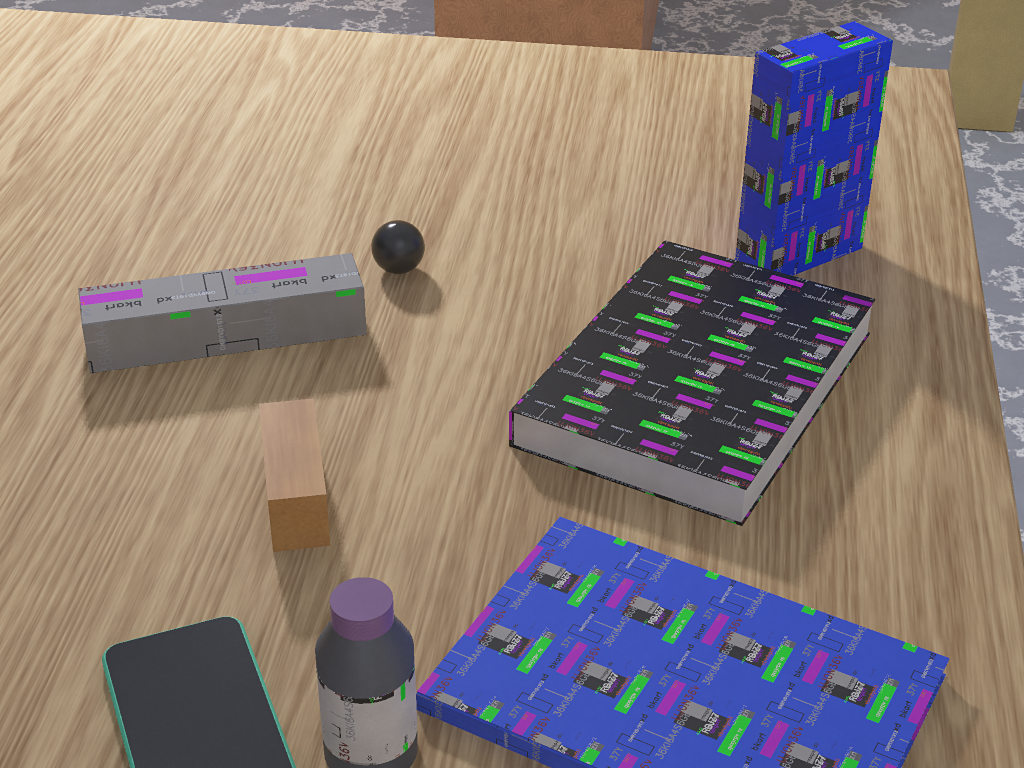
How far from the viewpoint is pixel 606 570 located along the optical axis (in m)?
0.956

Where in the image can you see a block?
(294, 475)

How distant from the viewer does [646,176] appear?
1347mm

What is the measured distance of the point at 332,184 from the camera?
1.333 m

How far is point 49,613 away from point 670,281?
1.553ft

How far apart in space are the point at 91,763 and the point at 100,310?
1.176ft

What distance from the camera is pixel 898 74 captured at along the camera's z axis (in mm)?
1497

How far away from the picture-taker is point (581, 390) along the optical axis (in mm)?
1067

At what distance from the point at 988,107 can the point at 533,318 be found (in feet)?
5.919

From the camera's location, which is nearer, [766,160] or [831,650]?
[831,650]

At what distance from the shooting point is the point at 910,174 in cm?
135.2

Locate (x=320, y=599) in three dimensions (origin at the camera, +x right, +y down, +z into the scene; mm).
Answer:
(-108, 121, 955)

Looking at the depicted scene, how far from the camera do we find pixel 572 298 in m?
1.204

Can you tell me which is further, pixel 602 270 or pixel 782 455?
pixel 602 270

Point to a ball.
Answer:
[398,247]

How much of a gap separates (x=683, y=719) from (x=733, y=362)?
0.297m

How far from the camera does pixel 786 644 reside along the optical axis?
0.910 meters

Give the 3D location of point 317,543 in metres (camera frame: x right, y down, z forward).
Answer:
(-0.113, 0.093, 0.988)

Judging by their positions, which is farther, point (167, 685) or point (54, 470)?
point (54, 470)
